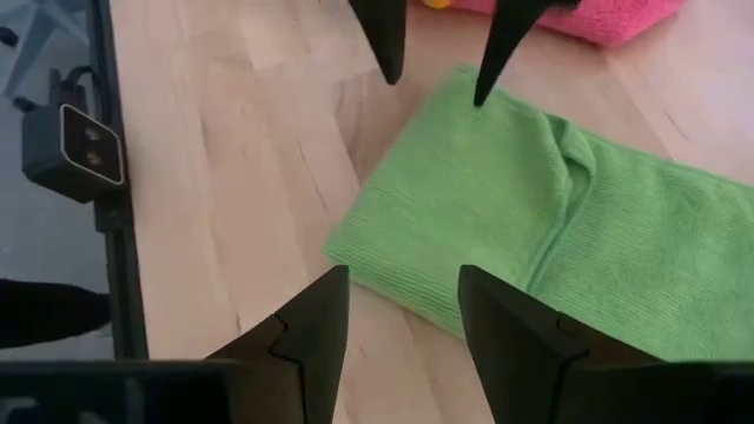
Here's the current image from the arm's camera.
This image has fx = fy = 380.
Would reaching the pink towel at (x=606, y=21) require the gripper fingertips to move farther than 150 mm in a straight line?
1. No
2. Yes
2.
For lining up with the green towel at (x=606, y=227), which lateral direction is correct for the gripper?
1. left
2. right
2.
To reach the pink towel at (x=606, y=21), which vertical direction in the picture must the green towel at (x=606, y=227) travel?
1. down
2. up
2.
